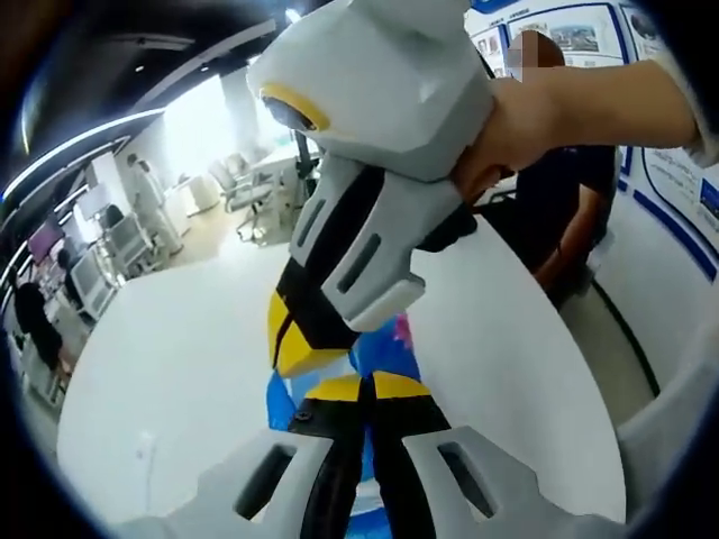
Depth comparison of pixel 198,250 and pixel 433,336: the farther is pixel 198,250.
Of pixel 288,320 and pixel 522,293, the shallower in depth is pixel 288,320.
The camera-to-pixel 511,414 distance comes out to 166 millimetres.
